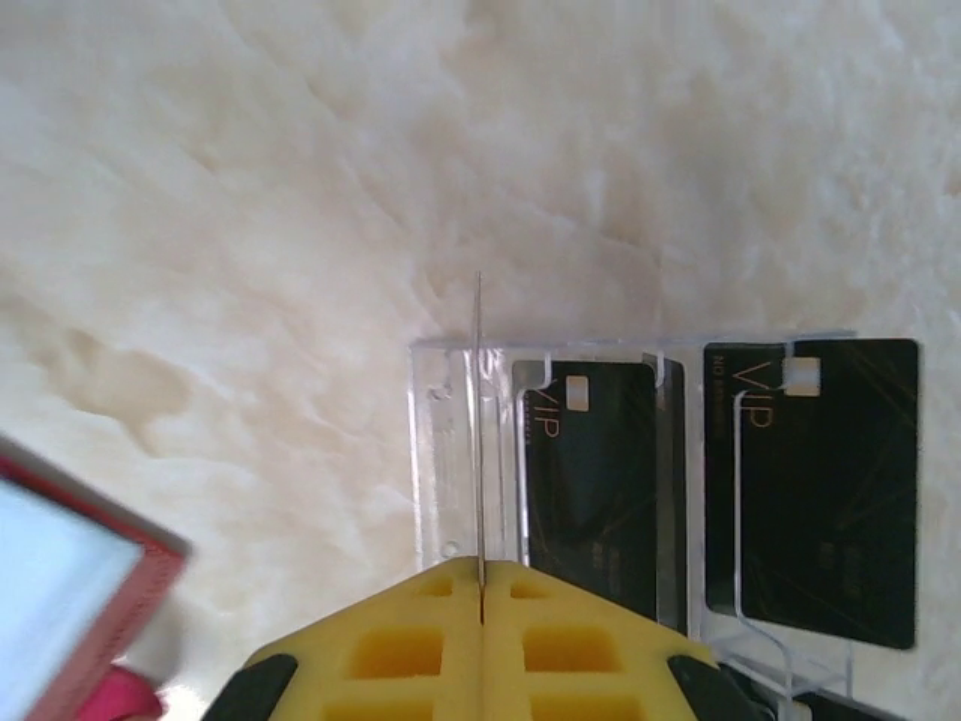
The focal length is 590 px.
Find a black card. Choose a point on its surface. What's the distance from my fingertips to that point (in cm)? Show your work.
Where the fingertips would meet: pixel (484, 590), depth ≈ 9.3 cm
Black card: pixel (829, 439), depth ≈ 16.4 cm
Ahead = object depth − fingertip depth = 16.4 − 9.3 = 7.1 cm
Right of the fingertips ≈ 9.7 cm
Down from the fingertips ≈ -1.5 cm
Distance = √(ahead² + right² + down²) = √(7.1² + 9.7² + (-1.5)²) = 12.1 cm
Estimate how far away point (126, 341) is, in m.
0.18
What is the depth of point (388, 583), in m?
0.22
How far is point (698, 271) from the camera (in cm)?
26.0
